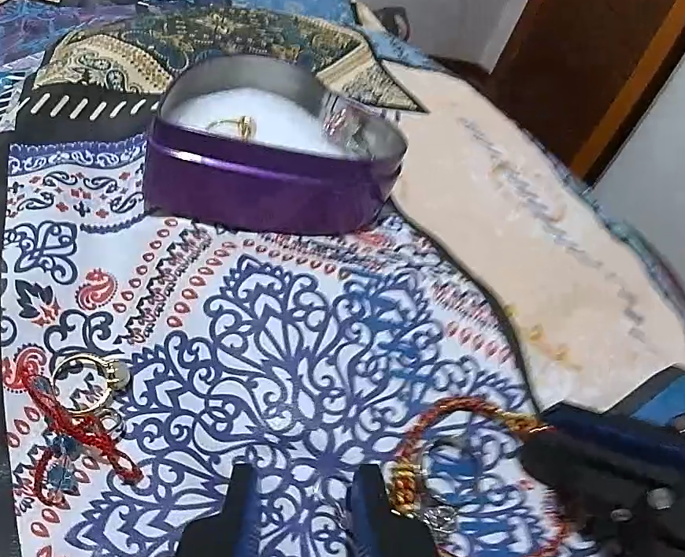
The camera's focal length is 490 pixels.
How do pixel (459, 440) and pixel (301, 264) compare, which is closer to the camera? Format: JSON

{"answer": "pixel (459, 440)"}

Camera distance of pixel (170, 180)? [millimetres] Roughly is fine. Format: JSON

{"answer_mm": 159}

Between pixel (459, 440) and pixel (567, 77), what's the distance? [millimetres] Roughly is fine. Format: JSON

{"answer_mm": 2047}

Given 100 millimetres, is pixel (258, 115) nearer the camera than that? Format: JSON

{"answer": false}

Taking depth into account, what's the distance between pixel (258, 115) and pixel (534, 349)? [millimetres] Roughly is fine. Format: JSON

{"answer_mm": 141}

closer to camera: pixel (534, 349) or pixel (567, 77)? Format: JSON

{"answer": "pixel (534, 349)"}

How far does the camera sit from pixel (563, 149)? [millimetres] Roughly is fine. Format: JSON

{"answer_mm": 1809}

From pixel (563, 149), how far is pixel (301, 264)? [millimetres] Roughly is fine. Format: JSON

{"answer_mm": 1963}

